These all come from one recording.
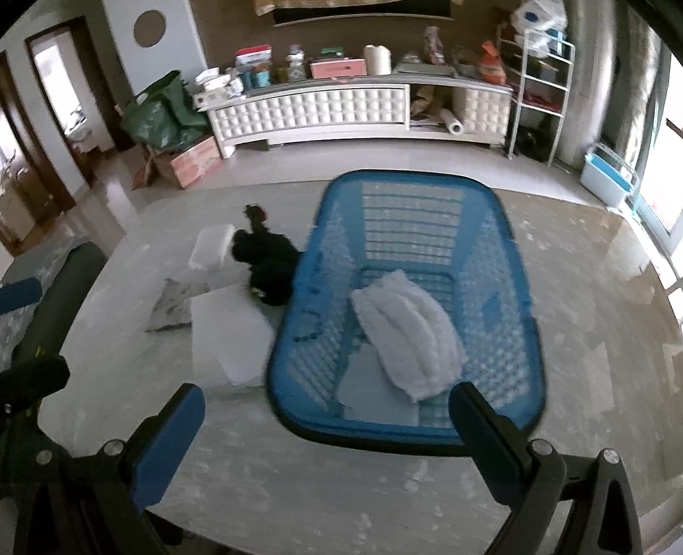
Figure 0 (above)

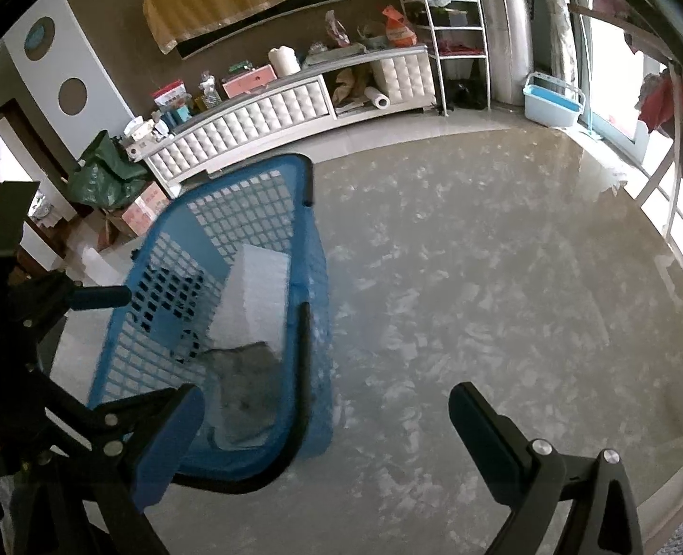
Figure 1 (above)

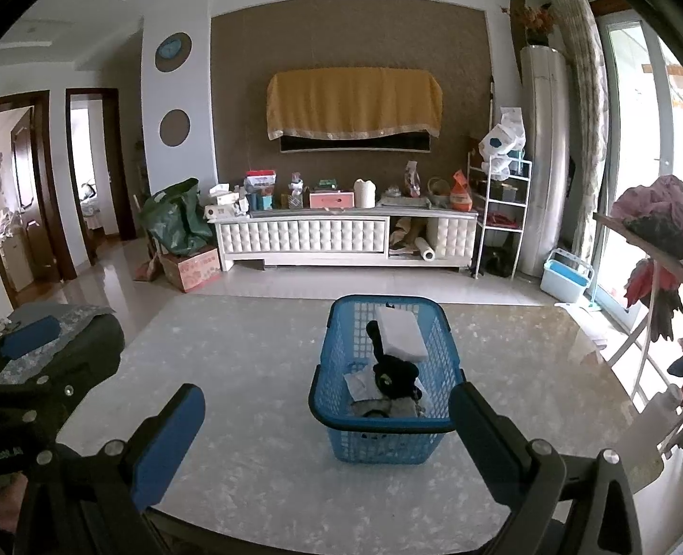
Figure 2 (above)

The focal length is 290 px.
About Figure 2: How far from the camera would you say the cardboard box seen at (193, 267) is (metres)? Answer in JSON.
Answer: {"estimate_m": 1.626}
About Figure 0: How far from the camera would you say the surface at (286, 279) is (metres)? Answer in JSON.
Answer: {"estimate_m": 0.312}
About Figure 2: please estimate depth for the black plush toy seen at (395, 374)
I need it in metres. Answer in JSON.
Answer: {"estimate_m": 0.342}
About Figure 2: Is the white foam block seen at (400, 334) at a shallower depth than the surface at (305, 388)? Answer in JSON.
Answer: {"estimate": true}
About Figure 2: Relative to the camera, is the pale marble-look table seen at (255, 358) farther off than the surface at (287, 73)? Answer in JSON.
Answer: {"estimate": false}
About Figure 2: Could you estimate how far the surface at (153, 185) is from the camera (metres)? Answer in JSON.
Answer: {"estimate_m": 1.945}
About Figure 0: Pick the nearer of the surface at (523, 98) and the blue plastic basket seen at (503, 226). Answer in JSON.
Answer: {"estimate": "blue plastic basket seen at (503, 226)"}
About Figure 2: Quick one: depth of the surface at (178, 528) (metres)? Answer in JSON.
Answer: {"estimate_m": 0.211}
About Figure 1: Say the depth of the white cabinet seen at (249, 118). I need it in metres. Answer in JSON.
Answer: {"estimate_m": 1.310}
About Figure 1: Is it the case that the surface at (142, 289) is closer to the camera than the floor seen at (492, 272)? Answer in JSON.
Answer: {"estimate": true}
